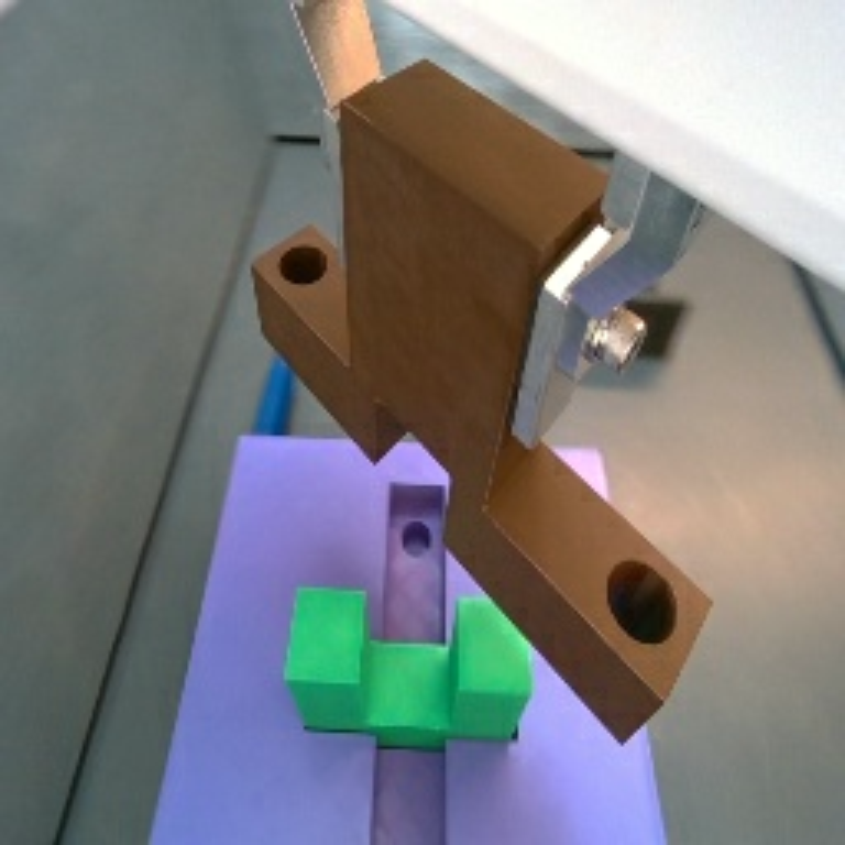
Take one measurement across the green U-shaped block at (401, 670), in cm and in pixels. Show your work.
Real size ≈ 9.7 cm
Edges: (288, 663), (529, 678)
Apparent size = √((529 − 288)² + (678 − 663)²) = 241 px
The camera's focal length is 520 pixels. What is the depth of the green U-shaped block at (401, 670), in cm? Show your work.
Distance = focal length × real size / apparent size = 520 × 9.7 / 241 = 20.9 cm
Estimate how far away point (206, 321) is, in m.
0.436
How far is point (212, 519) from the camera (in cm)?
36.4
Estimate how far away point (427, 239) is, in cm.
12.9
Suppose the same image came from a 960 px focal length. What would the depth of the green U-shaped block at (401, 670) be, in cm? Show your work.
Distance = focal length × real size / apparent size = 960 × 9.7 / 241 = 38.6 cm
